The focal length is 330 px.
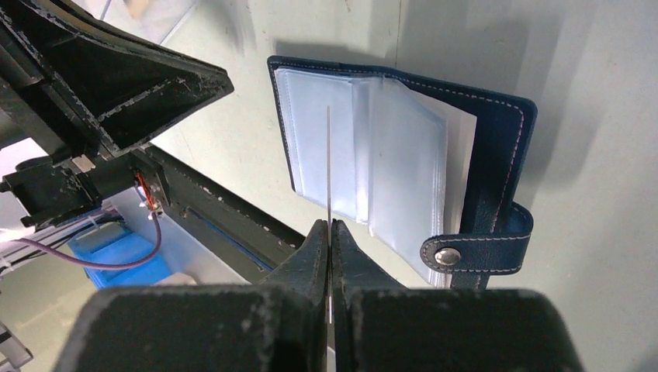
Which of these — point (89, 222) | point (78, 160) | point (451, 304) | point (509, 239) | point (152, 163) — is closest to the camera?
point (451, 304)

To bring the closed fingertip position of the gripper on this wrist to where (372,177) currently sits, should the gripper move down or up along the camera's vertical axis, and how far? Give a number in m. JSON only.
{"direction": "up", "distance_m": 0.023}

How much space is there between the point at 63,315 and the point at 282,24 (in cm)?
96.3

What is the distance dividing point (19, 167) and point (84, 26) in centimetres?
36.6

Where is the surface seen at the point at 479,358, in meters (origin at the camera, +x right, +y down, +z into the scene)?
(0.013, 0.016, 0.030)

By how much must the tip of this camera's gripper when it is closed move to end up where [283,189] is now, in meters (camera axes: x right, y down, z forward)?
(-0.040, -0.015, 0.130)

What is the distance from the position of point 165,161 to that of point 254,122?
0.735 feet

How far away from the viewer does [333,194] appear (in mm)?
225

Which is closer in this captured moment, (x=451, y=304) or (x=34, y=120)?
(x=451, y=304)

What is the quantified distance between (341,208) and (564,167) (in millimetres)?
129

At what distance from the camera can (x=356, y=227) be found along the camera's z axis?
0.785ft

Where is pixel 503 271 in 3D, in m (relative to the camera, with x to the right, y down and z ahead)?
(0.068, 0.033, 0.132)

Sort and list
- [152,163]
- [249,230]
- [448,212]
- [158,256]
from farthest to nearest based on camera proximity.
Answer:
[158,256]
[152,163]
[249,230]
[448,212]

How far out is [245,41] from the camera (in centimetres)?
22.4

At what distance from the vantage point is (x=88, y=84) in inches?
6.87

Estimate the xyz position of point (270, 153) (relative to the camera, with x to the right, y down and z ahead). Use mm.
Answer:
(-49, -28, 267)

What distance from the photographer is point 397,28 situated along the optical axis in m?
0.152

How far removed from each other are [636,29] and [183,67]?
0.679ft

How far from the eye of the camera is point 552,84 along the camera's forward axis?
12.4cm

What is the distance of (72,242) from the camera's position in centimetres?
75.0

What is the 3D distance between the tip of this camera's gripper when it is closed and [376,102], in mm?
69

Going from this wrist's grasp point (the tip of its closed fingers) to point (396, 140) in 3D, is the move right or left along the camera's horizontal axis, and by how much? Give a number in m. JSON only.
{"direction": "right", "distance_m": 0.031}

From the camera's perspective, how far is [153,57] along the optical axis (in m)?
0.185

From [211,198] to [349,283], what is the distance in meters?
0.336

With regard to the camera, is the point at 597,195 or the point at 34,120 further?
the point at 34,120

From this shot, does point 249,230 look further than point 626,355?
Yes

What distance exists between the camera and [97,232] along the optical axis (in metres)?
0.781
